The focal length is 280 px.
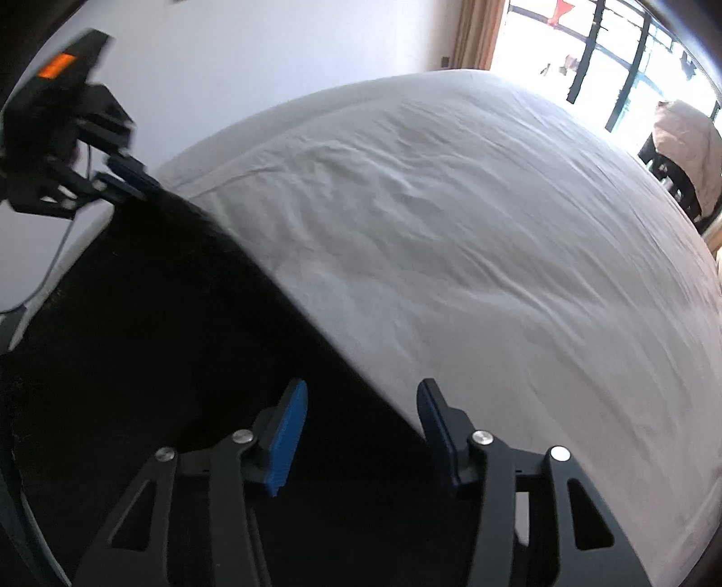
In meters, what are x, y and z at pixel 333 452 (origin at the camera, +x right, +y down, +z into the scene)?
(-0.017, 0.085, 0.156)

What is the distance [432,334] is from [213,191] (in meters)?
0.26

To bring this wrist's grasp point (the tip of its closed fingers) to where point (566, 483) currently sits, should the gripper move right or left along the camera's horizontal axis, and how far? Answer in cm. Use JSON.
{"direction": "right", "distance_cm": 5.2}

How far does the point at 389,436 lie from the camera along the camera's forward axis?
0.16 m

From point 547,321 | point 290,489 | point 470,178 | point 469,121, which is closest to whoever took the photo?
point 290,489

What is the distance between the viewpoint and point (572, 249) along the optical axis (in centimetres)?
23.8

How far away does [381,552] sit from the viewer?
0.426 feet

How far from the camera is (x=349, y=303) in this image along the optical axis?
20.0cm

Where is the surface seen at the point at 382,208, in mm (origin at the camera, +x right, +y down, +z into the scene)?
(19, -92, 237)

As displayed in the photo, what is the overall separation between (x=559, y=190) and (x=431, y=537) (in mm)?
410

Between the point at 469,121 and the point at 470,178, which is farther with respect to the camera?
the point at 469,121

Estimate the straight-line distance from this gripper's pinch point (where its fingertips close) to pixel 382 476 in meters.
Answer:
0.07

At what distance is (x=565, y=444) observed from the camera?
0.16 metres

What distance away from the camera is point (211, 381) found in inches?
6.58

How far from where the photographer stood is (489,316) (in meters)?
0.20

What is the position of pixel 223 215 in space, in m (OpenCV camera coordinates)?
(-0.130, -0.092, 0.233)

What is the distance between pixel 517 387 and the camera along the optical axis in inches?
7.06

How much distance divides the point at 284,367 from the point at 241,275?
0.08 metres

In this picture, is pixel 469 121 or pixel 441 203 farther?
pixel 469 121

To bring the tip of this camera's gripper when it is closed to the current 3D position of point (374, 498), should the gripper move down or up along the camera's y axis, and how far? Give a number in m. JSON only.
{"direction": "down", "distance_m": 0.075}

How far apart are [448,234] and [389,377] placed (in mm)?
134

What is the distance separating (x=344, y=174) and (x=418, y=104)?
0.24m

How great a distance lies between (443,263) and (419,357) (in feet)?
0.27

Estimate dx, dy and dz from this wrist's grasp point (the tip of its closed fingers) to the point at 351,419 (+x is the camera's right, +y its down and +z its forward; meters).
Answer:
(-0.007, 0.029, 0.036)

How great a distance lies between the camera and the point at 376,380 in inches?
7.05

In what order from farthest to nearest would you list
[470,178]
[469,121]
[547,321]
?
[469,121] > [470,178] > [547,321]

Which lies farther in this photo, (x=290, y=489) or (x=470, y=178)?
(x=470, y=178)
